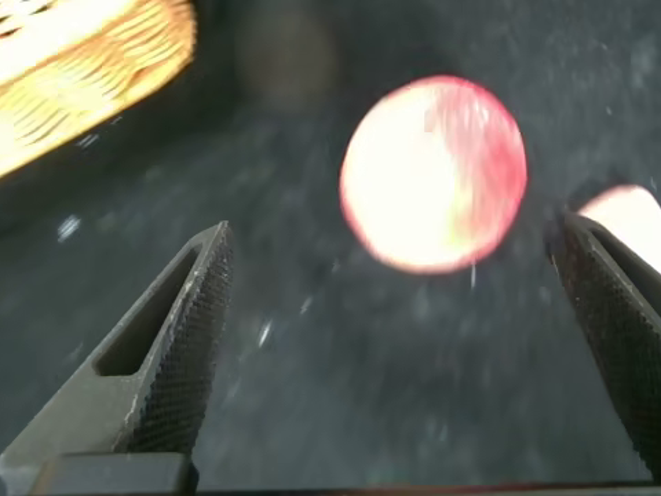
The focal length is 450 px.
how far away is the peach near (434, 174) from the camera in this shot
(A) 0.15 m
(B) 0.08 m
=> (A)
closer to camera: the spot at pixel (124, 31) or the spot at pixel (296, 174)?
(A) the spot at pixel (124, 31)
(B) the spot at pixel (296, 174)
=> (A)
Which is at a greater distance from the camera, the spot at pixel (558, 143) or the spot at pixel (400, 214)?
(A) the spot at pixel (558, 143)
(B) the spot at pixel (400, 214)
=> (A)
